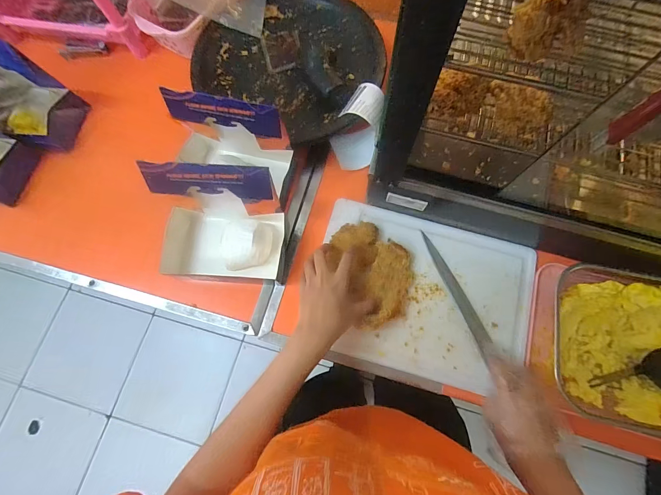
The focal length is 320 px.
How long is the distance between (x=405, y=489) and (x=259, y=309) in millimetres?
351

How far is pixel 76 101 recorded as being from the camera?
642 millimetres

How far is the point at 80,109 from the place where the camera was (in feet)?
2.149

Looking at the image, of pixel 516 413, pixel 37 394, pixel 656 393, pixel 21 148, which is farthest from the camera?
pixel 37 394

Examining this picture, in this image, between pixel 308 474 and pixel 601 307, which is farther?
pixel 601 307

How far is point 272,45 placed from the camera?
63.0 cm

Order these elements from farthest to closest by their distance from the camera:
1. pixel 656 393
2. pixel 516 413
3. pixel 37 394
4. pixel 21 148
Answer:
1. pixel 37 394
2. pixel 21 148
3. pixel 656 393
4. pixel 516 413

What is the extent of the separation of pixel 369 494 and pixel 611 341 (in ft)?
1.612

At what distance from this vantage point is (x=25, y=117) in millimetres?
606

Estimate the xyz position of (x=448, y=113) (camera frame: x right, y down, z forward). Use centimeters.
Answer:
(14.7, -16.8, 38.9)

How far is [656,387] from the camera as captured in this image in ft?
1.483

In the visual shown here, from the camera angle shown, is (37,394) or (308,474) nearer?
(308,474)

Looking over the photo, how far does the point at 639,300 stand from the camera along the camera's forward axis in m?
0.471

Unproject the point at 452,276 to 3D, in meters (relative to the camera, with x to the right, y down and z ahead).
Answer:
(0.200, 0.047, 0.522)

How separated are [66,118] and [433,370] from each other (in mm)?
818

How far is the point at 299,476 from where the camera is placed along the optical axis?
219 mm

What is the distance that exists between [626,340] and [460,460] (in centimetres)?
37.6

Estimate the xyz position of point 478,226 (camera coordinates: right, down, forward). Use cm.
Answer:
(24.9, -3.6, 53.0)

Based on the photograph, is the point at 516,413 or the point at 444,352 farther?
the point at 444,352

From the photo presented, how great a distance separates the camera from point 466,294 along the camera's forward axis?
51.5 cm

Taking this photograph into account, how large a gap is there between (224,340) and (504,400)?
125.9cm

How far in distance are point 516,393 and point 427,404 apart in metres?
0.306

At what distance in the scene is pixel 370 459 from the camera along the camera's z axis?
0.260 metres
